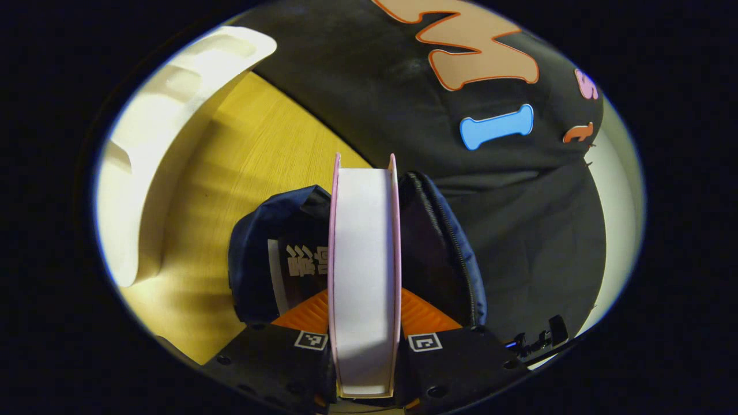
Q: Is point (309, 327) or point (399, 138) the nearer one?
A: point (309, 327)
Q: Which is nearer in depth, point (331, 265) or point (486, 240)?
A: point (331, 265)
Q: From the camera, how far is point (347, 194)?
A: 0.108m
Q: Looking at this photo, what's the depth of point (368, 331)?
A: 0.084m
